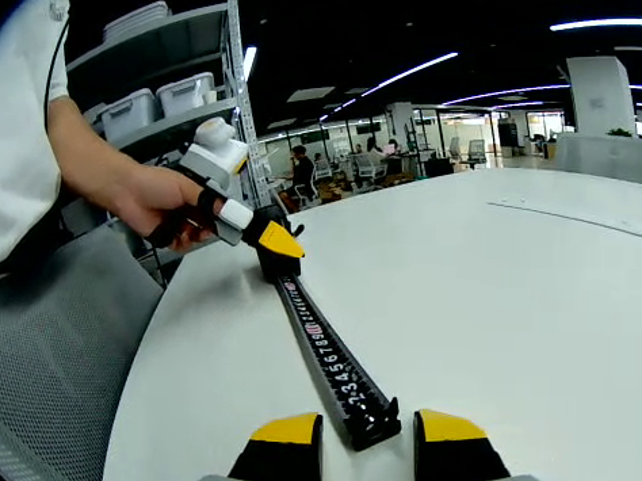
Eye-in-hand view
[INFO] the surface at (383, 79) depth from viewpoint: 490.5 centimetres
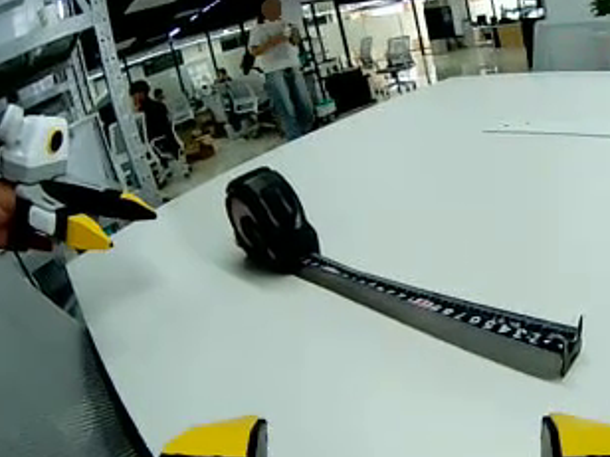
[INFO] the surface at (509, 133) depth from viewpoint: 53.6 centimetres
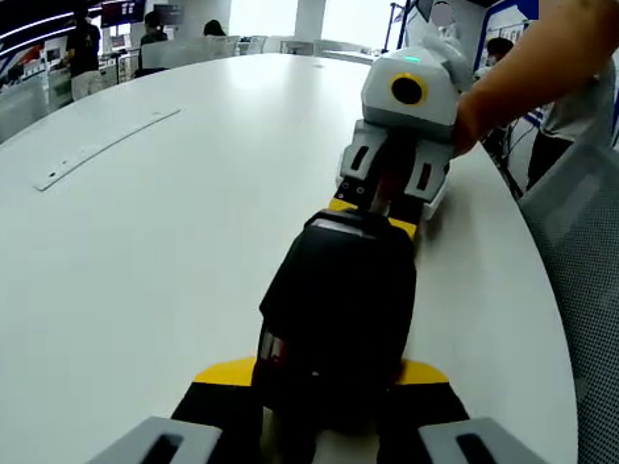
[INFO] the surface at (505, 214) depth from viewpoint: 27.5 centimetres
